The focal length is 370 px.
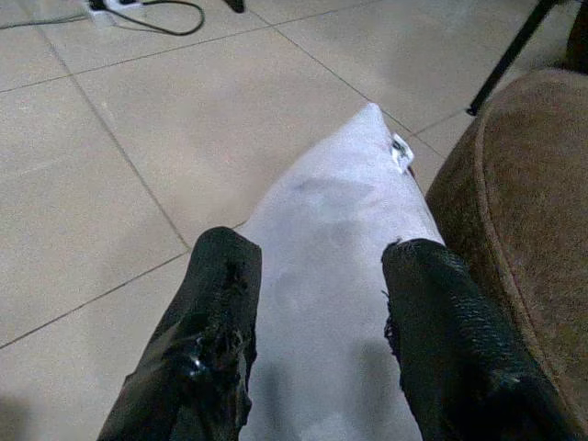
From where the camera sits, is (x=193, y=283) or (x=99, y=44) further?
(x=99, y=44)

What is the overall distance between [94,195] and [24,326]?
0.23 m

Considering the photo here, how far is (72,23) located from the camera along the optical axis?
3.129 ft

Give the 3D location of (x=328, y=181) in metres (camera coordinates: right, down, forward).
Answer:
(0.022, -0.024, 0.246)

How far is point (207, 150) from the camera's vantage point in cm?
73.7

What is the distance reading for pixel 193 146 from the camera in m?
0.74

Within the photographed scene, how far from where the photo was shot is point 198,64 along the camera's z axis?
896 millimetres

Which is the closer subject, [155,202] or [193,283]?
[193,283]

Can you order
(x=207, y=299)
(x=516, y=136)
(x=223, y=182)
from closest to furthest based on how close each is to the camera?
(x=207, y=299) → (x=516, y=136) → (x=223, y=182)

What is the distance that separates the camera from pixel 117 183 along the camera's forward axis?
669mm

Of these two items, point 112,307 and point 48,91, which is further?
point 48,91

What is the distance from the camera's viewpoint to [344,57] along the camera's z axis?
99.2 centimetres

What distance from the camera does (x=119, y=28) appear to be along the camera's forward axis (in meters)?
0.96

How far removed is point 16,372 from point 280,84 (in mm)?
731

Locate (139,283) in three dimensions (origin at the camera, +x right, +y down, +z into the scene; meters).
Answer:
(-0.234, 0.099, 0.560)

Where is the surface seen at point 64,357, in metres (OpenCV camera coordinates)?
(-0.302, 0.184, 0.489)

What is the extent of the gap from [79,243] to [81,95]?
1.263 feet

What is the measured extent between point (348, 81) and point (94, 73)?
59.2 centimetres

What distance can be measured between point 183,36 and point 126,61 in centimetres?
17.1

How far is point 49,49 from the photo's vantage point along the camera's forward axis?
0.88 meters

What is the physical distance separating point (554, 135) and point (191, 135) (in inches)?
25.42

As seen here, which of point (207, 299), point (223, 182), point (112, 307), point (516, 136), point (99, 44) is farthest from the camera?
point (99, 44)

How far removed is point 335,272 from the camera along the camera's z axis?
202 millimetres
